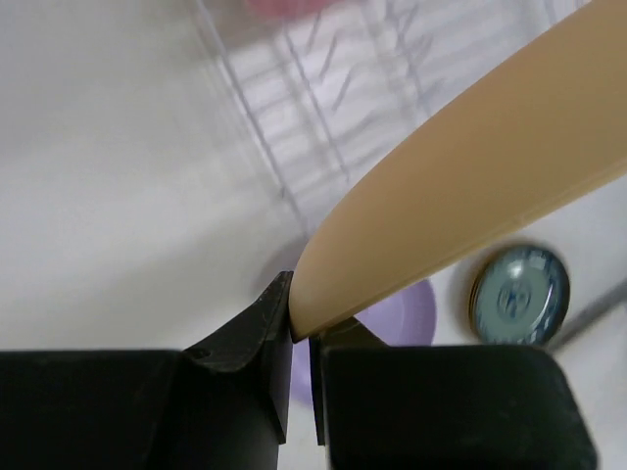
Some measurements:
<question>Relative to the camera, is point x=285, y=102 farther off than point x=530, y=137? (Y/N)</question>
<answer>Y</answer>
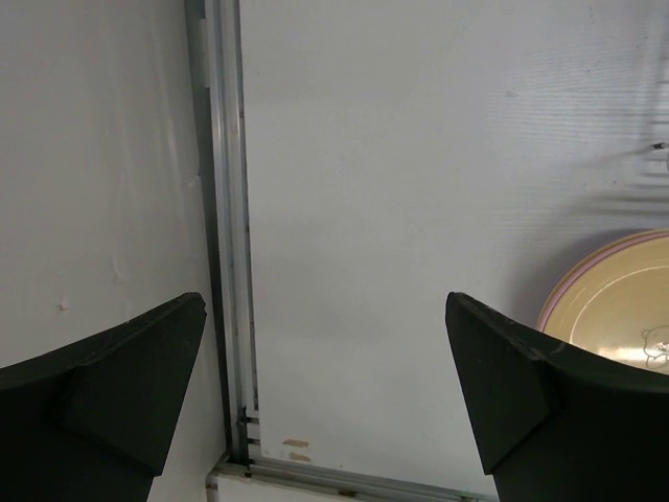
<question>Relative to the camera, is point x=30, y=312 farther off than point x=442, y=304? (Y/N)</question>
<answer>N</answer>
